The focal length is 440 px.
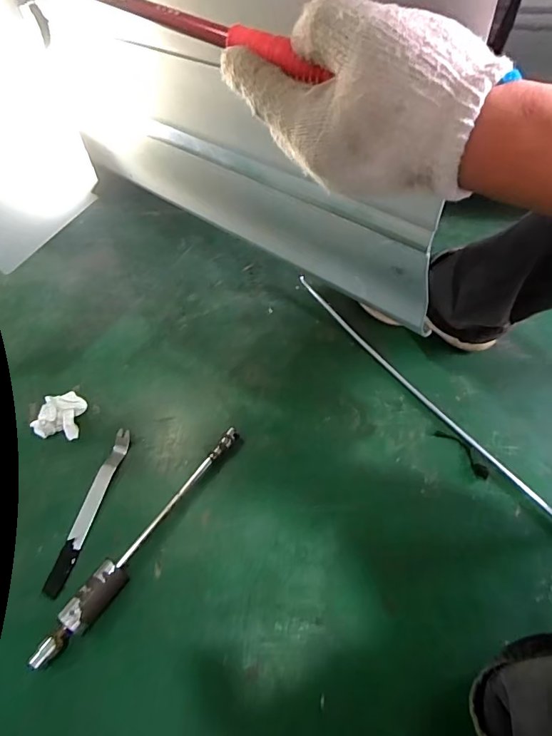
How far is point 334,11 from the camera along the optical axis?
0.215 m

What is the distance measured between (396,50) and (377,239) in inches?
7.08

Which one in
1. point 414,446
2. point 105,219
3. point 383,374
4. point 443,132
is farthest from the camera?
point 105,219

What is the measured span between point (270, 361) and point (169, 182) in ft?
1.169

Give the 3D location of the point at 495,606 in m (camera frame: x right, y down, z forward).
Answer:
(0.279, 0.303, 0.562)

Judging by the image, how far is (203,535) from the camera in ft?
2.066

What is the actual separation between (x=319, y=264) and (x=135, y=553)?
44.7cm

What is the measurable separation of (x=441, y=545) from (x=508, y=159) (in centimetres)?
54.4

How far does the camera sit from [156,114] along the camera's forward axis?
0.452m

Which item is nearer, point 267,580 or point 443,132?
point 443,132

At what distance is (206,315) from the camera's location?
87.0 cm

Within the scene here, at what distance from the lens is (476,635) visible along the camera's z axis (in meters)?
0.545

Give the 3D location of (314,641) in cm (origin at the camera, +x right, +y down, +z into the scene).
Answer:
(4.8, 34.1, 55.2)

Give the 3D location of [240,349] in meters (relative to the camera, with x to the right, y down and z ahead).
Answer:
(-0.066, -0.034, 0.821)

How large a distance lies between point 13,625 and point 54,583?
59 mm

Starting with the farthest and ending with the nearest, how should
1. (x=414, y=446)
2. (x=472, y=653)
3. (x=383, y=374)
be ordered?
(x=383, y=374) > (x=414, y=446) > (x=472, y=653)

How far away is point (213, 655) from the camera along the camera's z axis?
22.05 inches

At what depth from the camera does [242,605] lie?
1.939 feet

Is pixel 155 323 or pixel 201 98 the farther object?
pixel 155 323

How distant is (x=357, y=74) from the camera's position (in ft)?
0.688

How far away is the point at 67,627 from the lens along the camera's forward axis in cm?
53.0

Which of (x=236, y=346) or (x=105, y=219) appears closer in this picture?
(x=236, y=346)

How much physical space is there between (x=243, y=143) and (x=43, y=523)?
57.2 centimetres
